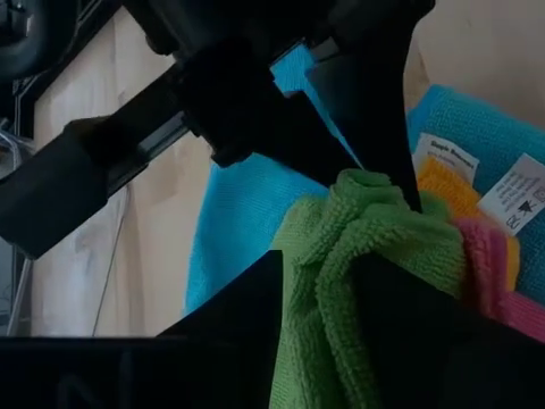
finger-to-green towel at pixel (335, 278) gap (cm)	0.8
